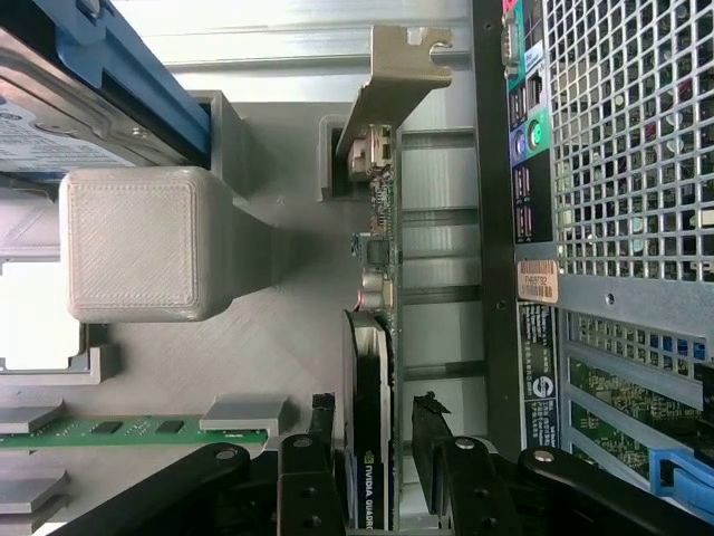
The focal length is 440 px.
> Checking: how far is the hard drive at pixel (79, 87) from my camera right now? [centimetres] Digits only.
9.9
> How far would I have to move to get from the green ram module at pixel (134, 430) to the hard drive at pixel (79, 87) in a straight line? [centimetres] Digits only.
16.2
